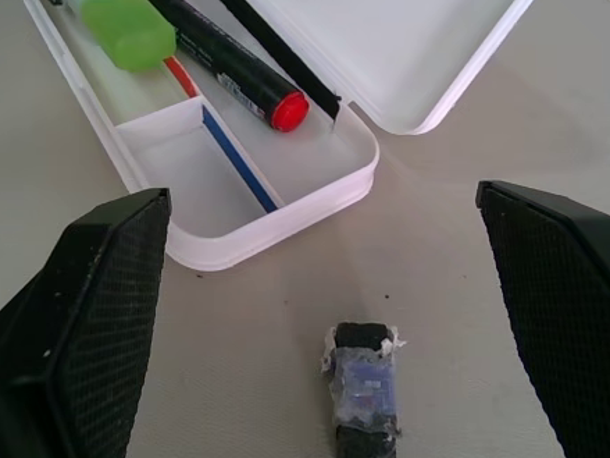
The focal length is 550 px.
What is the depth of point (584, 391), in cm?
6.8
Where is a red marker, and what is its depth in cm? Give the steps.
Location: (257, 87)
Endpoints: (200, 62), (223, 33)
Span in pixels = sqrt((223 - 200)**2 + (62 - 33)**2) = 37 px
Physical span ~ 1.7 cm
Depth = focal length * physical span / span in pixels = 550 * 1.7 / 37 = 25.3 cm
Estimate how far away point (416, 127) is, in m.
0.20
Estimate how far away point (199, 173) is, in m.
0.21
